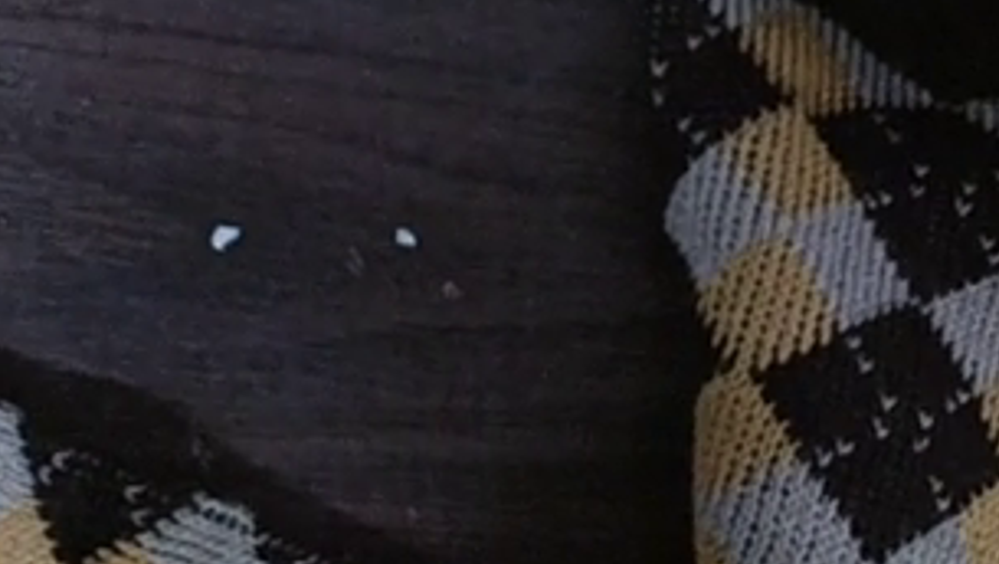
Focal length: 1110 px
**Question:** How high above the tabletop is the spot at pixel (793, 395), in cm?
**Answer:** About 1.8 centimetres

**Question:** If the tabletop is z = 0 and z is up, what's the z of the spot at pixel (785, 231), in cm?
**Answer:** About 1.5 centimetres

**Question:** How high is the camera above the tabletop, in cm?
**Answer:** About 13.0 centimetres

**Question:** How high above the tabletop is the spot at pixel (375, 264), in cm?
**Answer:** About 0.0 centimetres

